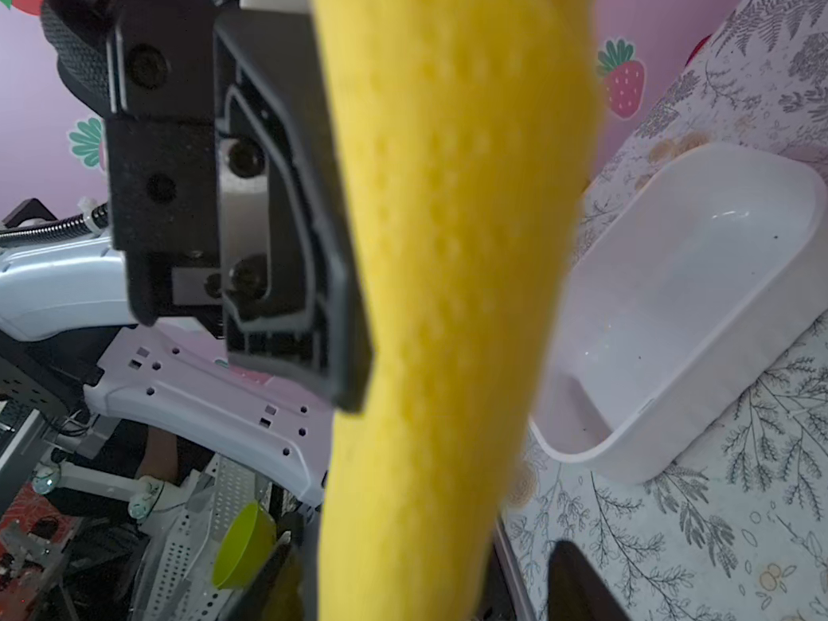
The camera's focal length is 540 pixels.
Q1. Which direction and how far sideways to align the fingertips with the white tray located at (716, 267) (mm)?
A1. To be in line with the white tray located at (716, 267), the fingertips should slide 239 mm right.

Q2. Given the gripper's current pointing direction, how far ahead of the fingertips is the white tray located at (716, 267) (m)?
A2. The approach depth from the fingertips to the white tray located at (716, 267) is about 0.320 m.

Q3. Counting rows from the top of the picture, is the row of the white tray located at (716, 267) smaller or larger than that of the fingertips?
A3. The row number is smaller for the white tray located at (716, 267).

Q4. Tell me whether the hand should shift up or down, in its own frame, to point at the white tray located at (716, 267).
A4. In the gripper frame, the vertical direction toward the white tray located at (716, 267) is down.

